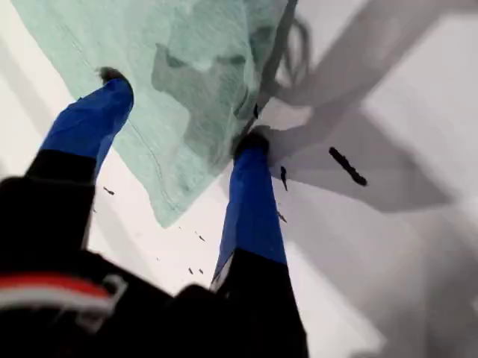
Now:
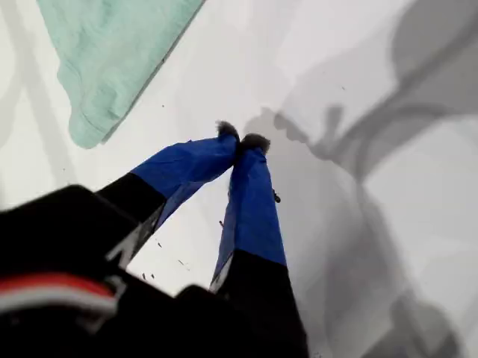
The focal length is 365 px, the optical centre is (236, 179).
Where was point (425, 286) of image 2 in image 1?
out of view
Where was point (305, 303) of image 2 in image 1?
[432, 342]
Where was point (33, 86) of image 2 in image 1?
[23, 96]
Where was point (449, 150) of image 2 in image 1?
out of view
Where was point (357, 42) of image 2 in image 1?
out of view
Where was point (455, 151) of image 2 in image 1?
out of view
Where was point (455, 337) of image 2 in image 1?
out of view
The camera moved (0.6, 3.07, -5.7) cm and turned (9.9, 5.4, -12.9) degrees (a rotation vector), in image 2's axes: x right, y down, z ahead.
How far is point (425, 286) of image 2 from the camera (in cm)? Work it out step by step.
Same point in image 1: out of view, so can't triangulate
Depth ≈ 13.8 cm
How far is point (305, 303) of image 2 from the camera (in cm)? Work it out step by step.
Same point in image 1: (432, 342)
Lens distortion: small
Corrected for the turn = (432, 342) rotated by (-9.9, -5.4, 12.9) degrees = (358, 456)
Disparity in y = 456 − 303 = 153 px
Pixels from centre = 456 − 179 = 277 px
Depth = (focal length × move down − pixels from centre × move ahead) ÷ disparity = (365 × 3.07 − 277 × (-5.7)) ÷ 153 = (1120.55 − (-1578.9)) ÷ 153 = 2699.45 ÷ 153 = 17.6 cm
